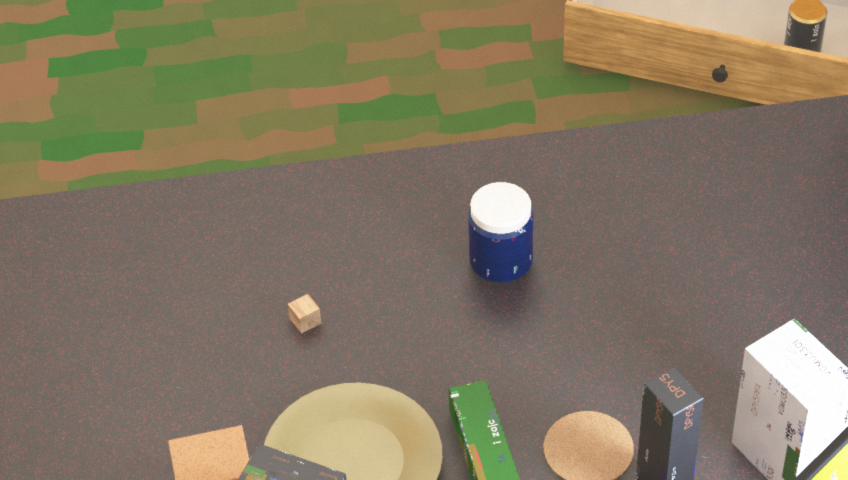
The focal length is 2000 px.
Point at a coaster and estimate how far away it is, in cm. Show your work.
Location: (588, 447)
Edge pixels: (544, 445), (632, 445)
Span in pixels = 632 - 544 = 88 px
Real span ~ 9.6 cm
Distance from the camera = focal length * real span / span in pixels = 2000 * 9.6 / 88 = 218.2 cm
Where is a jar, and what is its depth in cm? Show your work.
Location: (500, 232)
Edge pixels: (500, 182), (500, 281)
Span in pixels = 281 - 182 = 99 px
Real span ~ 11.7 cm
Distance from the camera = focal length * real span / span in pixels = 2000 * 11.7 / 99 = 236.4 cm
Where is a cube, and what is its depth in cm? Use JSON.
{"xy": [304, 313], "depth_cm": 228.6}
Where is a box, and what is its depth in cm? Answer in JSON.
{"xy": [789, 401], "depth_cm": 202.8}
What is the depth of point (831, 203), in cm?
240.7
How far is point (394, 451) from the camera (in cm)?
218.4
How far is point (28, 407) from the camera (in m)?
2.244
